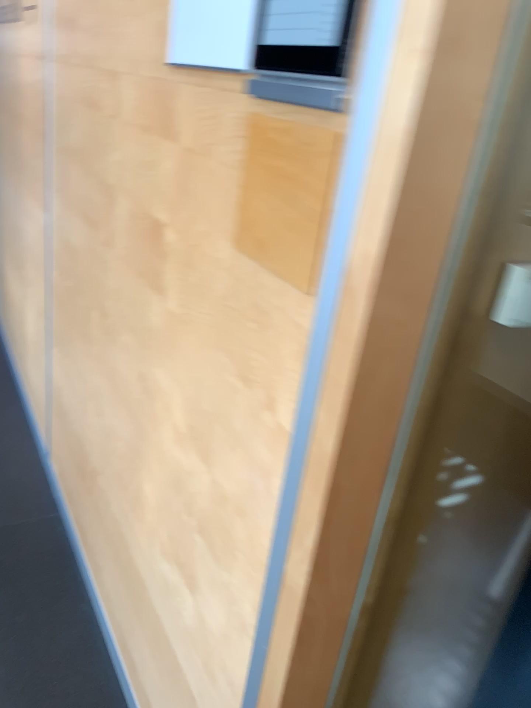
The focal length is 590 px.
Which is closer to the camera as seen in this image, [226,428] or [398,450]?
[398,450]

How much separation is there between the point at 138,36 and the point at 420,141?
2.93 feet

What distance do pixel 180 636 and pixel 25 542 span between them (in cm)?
111

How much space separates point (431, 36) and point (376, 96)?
82 millimetres

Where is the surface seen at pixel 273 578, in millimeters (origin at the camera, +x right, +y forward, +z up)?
(13, 829, -328)

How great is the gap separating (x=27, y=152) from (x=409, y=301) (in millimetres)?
2105

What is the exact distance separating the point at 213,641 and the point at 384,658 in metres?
0.31

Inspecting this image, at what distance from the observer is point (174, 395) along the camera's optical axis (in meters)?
1.12

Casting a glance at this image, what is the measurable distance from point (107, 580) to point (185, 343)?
0.91m

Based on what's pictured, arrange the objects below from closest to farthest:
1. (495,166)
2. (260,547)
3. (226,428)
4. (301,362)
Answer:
(495,166) → (301,362) → (260,547) → (226,428)

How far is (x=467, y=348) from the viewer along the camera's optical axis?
2.55ft

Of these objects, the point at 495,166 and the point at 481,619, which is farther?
the point at 481,619

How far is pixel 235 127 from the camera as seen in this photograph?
2.88 feet

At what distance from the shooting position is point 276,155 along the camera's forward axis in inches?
29.4

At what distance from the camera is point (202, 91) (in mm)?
965

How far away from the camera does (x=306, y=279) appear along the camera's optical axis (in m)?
0.70

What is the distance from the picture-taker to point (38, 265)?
2383mm

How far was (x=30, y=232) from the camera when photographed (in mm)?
2363

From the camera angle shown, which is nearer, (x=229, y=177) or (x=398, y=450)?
(x=398, y=450)

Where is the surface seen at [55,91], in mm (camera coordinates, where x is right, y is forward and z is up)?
(-617, 1729, 752)

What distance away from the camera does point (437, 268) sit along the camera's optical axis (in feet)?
2.06

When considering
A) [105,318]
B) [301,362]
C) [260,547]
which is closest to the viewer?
[301,362]

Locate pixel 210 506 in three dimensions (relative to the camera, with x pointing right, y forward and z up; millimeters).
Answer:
(-94, 1017, -277)
